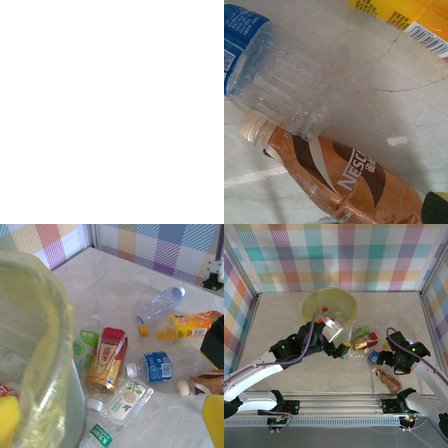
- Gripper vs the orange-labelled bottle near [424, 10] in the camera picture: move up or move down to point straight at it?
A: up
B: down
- A
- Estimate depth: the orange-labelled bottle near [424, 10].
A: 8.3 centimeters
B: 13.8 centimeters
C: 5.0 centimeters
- B
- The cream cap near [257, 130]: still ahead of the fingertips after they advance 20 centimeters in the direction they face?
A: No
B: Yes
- A
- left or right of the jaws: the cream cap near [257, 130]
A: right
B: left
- B
